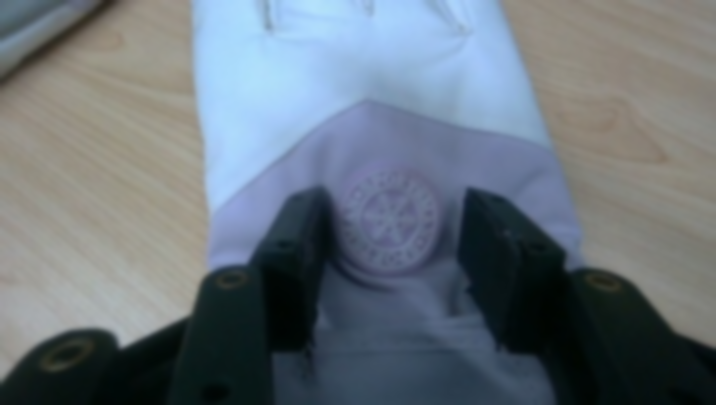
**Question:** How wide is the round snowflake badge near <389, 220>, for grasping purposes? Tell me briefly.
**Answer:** Close to 27mm.

